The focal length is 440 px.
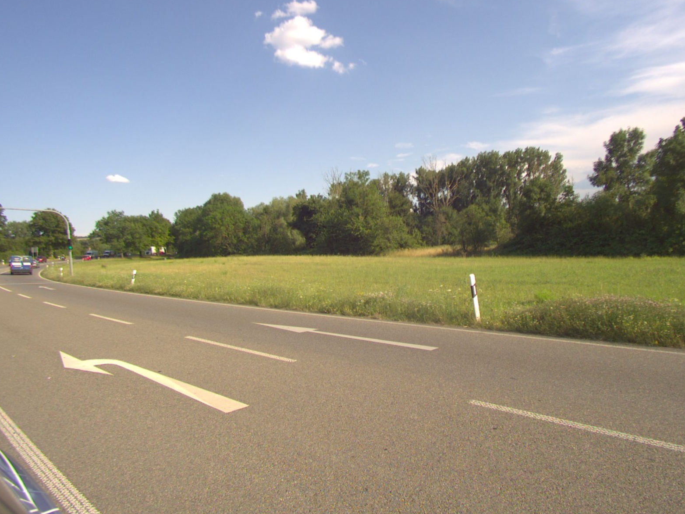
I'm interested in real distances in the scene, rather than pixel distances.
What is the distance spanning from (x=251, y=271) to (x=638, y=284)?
2154cm

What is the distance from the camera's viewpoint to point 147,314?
12.6 meters

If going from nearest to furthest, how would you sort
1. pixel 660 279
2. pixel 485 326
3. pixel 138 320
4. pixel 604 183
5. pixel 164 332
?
pixel 485 326 < pixel 164 332 < pixel 138 320 < pixel 660 279 < pixel 604 183

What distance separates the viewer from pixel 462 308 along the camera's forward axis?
9.43 meters

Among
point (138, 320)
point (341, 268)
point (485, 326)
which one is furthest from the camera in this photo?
point (341, 268)

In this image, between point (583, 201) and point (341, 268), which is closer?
point (341, 268)

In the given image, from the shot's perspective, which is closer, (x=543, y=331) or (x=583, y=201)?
(x=543, y=331)

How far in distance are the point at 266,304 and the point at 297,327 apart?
15.6ft

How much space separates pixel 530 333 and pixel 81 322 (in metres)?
10.7

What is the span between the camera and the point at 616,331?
712 centimetres

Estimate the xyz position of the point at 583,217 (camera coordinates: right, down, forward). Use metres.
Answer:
(22.91, -3.66, 40.67)

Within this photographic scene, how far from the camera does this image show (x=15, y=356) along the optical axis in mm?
7243

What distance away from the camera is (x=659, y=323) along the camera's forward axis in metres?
6.84

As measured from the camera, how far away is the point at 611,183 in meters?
40.8

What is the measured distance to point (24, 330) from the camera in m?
10.2

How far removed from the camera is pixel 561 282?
14.9 meters

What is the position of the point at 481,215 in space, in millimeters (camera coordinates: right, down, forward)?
(15171, -4427, 47091)

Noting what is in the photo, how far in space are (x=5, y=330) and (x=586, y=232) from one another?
135ft

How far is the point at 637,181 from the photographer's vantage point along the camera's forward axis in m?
39.7

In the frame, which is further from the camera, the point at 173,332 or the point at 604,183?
the point at 604,183

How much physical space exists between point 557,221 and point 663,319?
38936mm

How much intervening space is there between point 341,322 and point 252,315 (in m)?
2.90

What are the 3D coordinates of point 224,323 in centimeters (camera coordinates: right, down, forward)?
(-271, 149, 1021)
